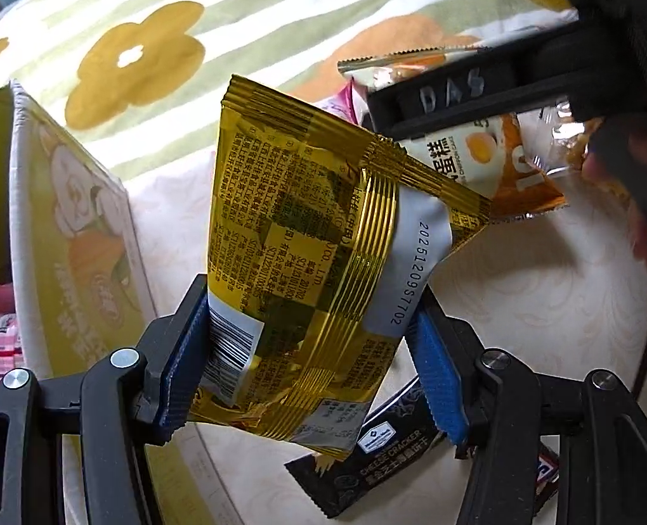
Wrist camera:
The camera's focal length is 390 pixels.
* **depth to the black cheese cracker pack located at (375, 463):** 18.5 cm.
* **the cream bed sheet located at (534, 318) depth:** 19.8 cm.
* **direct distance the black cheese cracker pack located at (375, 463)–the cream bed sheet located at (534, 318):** 11.6 cm.
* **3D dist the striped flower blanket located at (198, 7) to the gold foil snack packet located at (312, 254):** 66.4 cm.
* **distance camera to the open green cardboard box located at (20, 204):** 11.6 cm.
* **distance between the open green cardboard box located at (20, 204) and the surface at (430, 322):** 14.8 cm.
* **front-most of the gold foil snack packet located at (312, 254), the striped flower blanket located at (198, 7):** The gold foil snack packet.
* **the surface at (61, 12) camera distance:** 60.7 cm.
